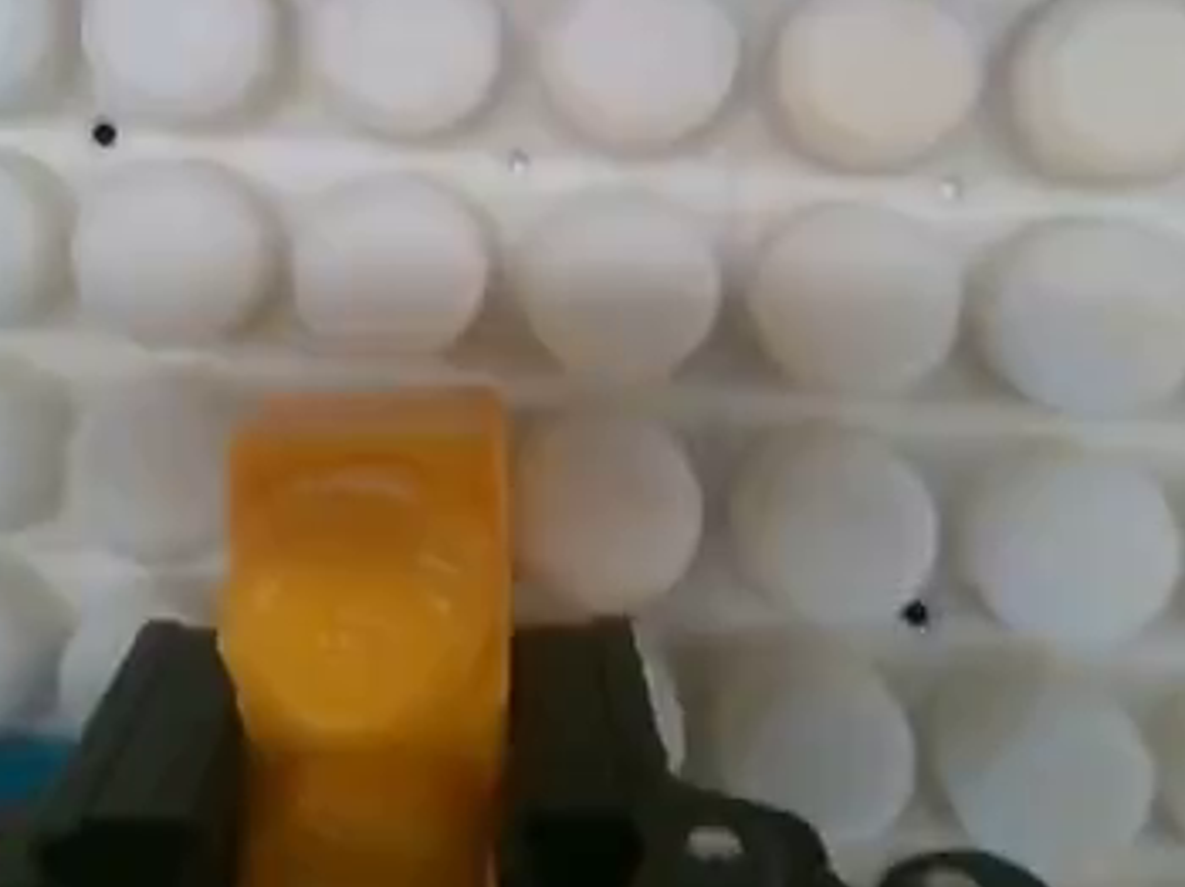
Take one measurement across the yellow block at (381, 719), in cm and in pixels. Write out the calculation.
Actual size ≈ 2.5 cm
Edge pixels: (238, 719), (506, 719)
Size in the image = 506 - 238 = 268 px
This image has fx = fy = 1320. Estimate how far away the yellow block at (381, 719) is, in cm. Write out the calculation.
Depth = focal length * actual size / size in the image = 1320 * 2.5 / 268 = 12.3 cm
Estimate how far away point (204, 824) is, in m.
0.11
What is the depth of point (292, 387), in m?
0.19
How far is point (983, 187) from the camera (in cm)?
17.6
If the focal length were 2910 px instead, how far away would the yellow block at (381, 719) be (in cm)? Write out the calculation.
Depth = focal length * actual size / size in the image = 2910 * 2.5 / 268 = 27.1 cm
